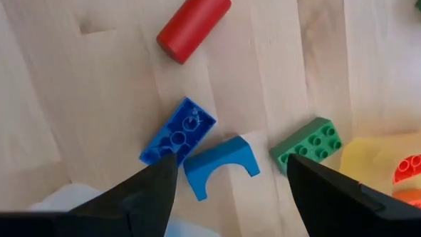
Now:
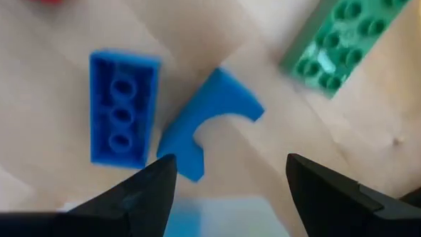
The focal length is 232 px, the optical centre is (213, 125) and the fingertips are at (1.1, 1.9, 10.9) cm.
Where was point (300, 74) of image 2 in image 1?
[282, 161]
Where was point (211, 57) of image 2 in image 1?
[236, 129]
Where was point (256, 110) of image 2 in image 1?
[255, 169]
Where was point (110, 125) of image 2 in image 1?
[166, 141]
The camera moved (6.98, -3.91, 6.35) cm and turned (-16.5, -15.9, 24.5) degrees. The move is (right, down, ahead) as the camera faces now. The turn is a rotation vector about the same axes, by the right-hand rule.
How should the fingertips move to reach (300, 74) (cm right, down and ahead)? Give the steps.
Same point in image 1: (282, 161)
Lens distortion: small
Without the rotation = (282, 161) rotated by (16.5, 15.9, -24.5) degrees = (356, 43)
Disparity in x = 356 - 300 = 56 px
Pixels from centre = 356 - 213 = 143 px
Depth = (focal length * move right - pixels from centre * move ahead) / disparity = (232 * 6.98 - 143 * 6.35) / 56 = (1619.36 - 908.05) / 56 = 711.31 / 56 = 12.7 cm
Right of the camera = (x - centre x) * depth / focal length = (300 - 213) * 12.7 / 232 = 4.8 cm
Down from the camera = (y - centre y) * depth / focal length = (74 - 125) * 12.7 / 232 = -2.8 cm
Offset = (right, down, depth) - fingertips = (4.8, -2.8, 12.7) - (1.1, 1.9, 10.9) = (3.7, -4.7, 1.8) cm
Would closing now pinch that exact spot? no
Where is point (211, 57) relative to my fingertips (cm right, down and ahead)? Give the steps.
Same point in image 1: (236, 129)
Lens distortion: small
Without the rotation = (236, 129) rotated by (16.5, 15.9, -24.5) degrees = (290, 34)
Disparity in x = 290 - 211 = 79 px
Pixels from centre = 290 - 213 = 77 px
Depth = (focal length * move right - pixels from centre * move ahead) / disparity = (232 * 6.98 - 77 * 6.35) / 79 = (1619.36 - 488.95) / 79 = 1130.41 / 79 = 14.3 cm
Right of the camera = (x - centre x) * depth / focal length = (211 - 213) * 14.3 / 232 = -0.1 cm
Down from the camera = (y - centre y) * depth / focal length = (57 - 125) * 14.3 / 232 = -4.2 cm
Offset = (right, down, depth) - fingertips = (-0.1, -4.2, 14.3) - (1.1, 1.9, 10.9) = (-1.2, -6.1, 3.4) cm
Would closing now pinch that exact spot? no
